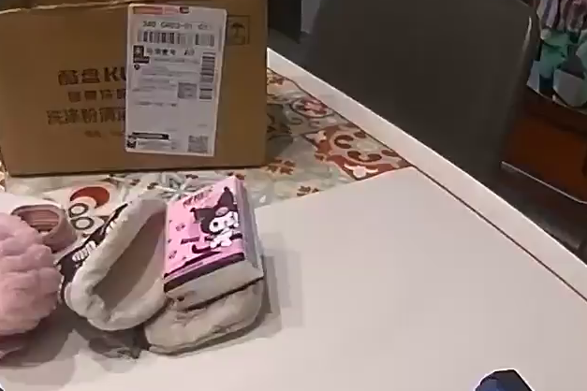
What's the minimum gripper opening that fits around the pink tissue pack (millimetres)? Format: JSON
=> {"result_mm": 54}
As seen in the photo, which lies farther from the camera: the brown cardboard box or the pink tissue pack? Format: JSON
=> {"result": "brown cardboard box"}
